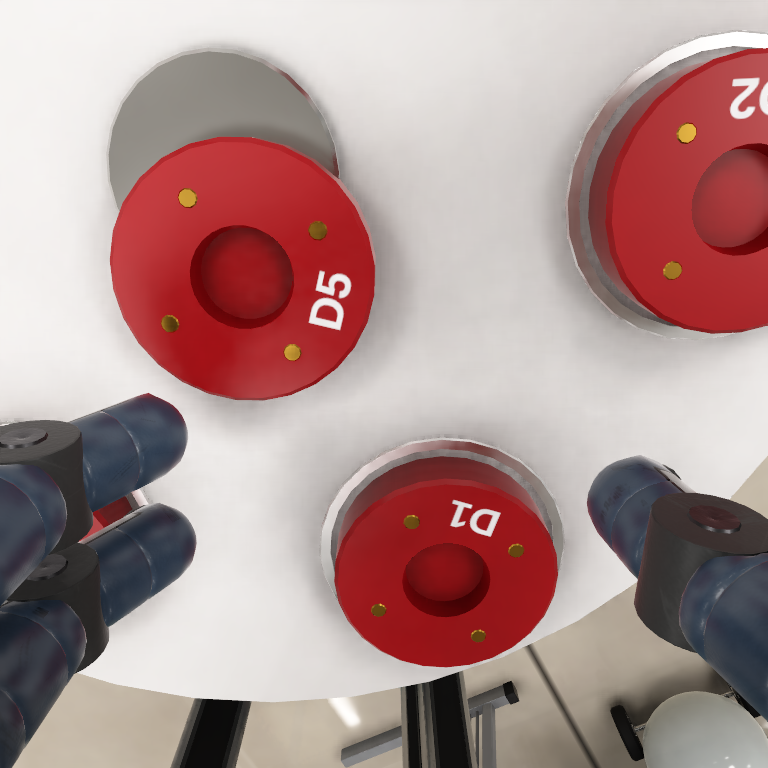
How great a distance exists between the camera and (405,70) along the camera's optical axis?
136mm

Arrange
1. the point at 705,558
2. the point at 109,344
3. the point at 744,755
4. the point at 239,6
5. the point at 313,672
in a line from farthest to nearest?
1. the point at 744,755
2. the point at 313,672
3. the point at 109,344
4. the point at 239,6
5. the point at 705,558

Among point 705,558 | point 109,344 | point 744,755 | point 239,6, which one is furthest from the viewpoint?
point 744,755

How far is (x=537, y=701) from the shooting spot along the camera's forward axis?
160.3cm

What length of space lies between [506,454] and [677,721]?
60.98 inches

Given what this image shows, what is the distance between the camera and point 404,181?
0.471 feet

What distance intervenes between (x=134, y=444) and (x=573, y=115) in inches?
4.36

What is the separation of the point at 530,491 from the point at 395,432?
0.039m

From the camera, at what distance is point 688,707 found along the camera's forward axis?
1420 mm

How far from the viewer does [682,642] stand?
10.0 cm

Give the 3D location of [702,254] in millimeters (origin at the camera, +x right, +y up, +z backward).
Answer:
(66, 27, -135)

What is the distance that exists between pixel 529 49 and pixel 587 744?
1.871 meters

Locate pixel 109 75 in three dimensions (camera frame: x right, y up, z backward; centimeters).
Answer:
(-5.8, 6.5, -13.7)

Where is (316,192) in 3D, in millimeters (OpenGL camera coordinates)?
(-14, 39, -131)

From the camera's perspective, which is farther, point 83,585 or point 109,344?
point 109,344

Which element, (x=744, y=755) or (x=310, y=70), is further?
(x=744, y=755)

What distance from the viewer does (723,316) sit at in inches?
5.48

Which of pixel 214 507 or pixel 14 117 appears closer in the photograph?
pixel 14 117

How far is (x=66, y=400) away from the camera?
16.1 cm

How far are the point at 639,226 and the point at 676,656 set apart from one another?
1707 mm

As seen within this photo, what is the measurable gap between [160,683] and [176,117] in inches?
6.11

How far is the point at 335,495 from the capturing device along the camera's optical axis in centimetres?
16.9

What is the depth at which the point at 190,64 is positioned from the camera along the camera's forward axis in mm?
132
